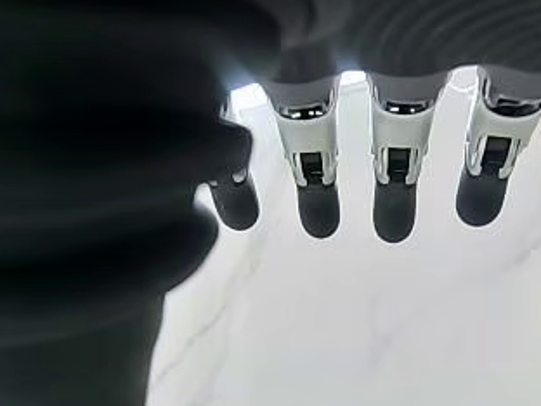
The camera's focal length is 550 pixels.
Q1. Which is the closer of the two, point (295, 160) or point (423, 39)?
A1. point (423, 39)

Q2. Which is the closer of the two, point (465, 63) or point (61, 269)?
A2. point (61, 269)

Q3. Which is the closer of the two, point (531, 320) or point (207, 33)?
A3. point (207, 33)

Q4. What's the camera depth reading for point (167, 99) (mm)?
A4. 67

